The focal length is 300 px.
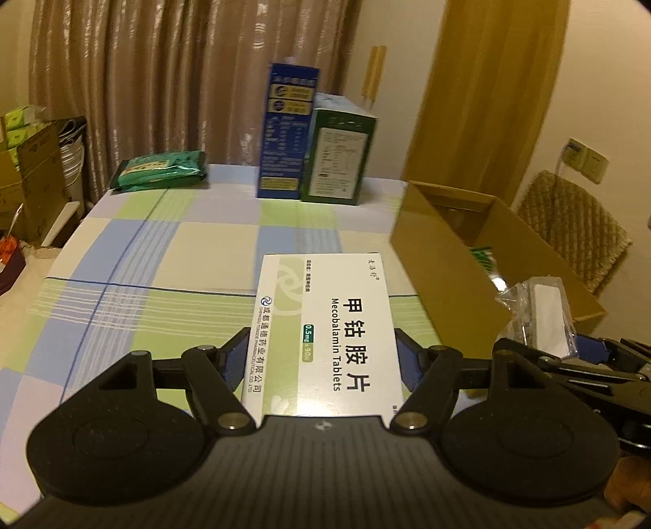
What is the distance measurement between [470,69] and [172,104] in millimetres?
1286

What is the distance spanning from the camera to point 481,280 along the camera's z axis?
0.309 metres

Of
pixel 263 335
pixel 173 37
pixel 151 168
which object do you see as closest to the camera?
pixel 263 335

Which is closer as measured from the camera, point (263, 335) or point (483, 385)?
point (483, 385)

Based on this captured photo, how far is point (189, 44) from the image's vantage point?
1.039 metres

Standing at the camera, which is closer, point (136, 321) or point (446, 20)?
point (136, 321)

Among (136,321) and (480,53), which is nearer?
(136,321)

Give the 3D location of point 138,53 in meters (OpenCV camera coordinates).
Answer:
(-0.895, -0.997, 1.007)

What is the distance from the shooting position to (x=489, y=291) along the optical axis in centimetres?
29.4

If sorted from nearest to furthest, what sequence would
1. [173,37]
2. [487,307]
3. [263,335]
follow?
[263,335], [487,307], [173,37]

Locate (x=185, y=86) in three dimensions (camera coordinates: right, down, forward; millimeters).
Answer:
(-648, -816, 1158)

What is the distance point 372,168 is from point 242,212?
63.5cm

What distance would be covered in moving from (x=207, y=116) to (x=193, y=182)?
921 millimetres

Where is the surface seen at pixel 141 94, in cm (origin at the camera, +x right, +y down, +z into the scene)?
(-90.8, -82.8, 115.5)

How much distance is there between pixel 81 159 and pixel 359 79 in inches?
54.14

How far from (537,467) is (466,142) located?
941mm

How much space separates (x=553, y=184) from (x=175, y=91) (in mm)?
1603

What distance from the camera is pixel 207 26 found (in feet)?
3.384

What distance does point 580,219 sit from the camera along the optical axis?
25.08 inches

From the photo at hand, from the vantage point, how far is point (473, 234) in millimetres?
585

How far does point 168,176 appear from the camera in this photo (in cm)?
56.5

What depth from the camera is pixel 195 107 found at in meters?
1.260

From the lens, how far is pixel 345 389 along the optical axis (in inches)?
4.58
